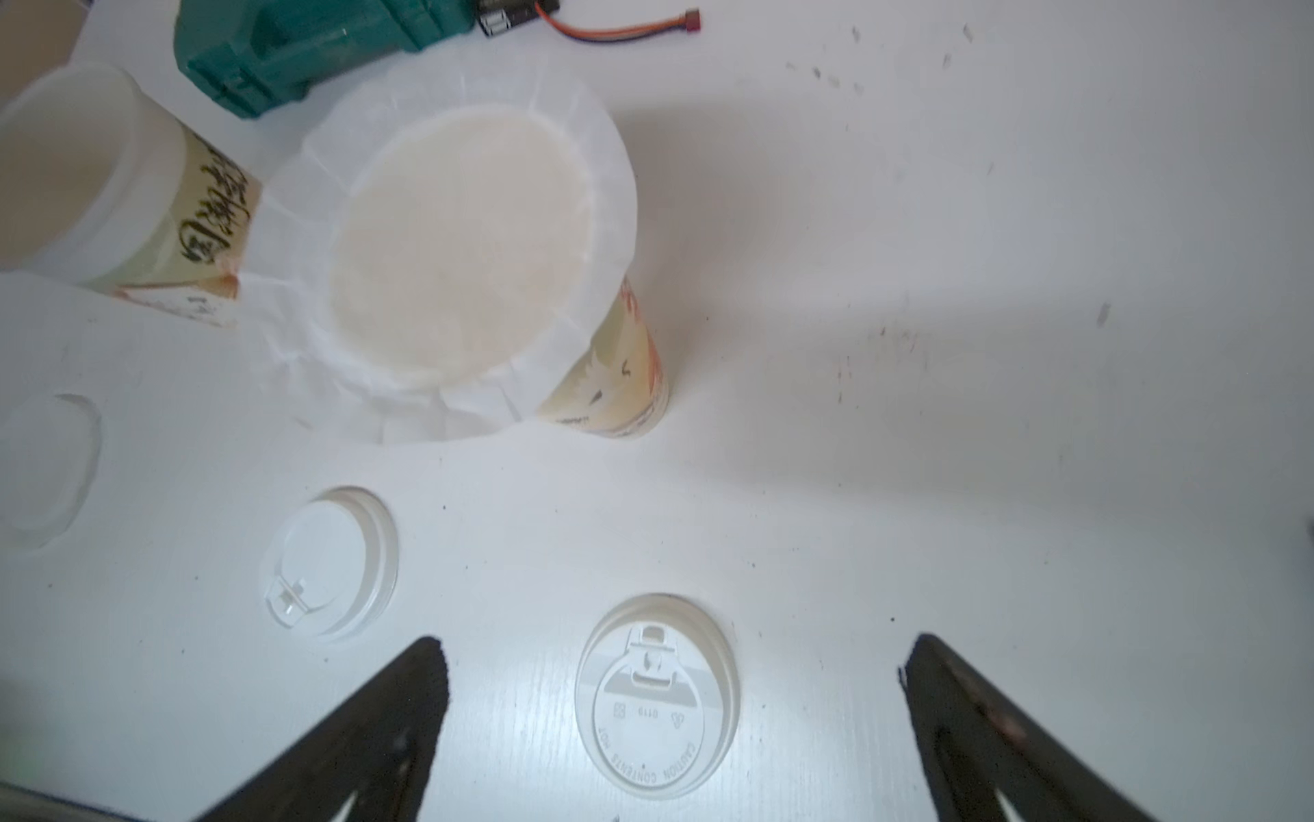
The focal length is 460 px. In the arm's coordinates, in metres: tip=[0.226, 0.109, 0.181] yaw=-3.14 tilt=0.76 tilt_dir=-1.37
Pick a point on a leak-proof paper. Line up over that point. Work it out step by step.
Leak-proof paper: pixel (461, 243)
Spot straight below the gripper: (728, 588)
Offset right in the image: about -0.065 m
Offset up in the image: about 0.103 m
Image right, in the arm's axes = (cos(yaw), sin(yaw)) = (cos(-3.14), sin(-3.14)) = (-1.000, -0.002)
Image up, in the arm's axes = (-sin(yaw), cos(yaw)) = (0.002, -1.000)
Move = offset right * image right + offset up * image up = -0.065 * (-1.000, -0.002) + 0.103 * (0.002, -1.000) = (0.065, -0.103) m
Target = tip + move = (0.226, 0.109) + (0.065, -0.103) = (0.291, 0.006) m
Length of the move = sqrt(0.065^2 + (-0.103)^2) = 0.122 m
Lined up already (within 0.02 m)? 0.122 >= 0.02, so no
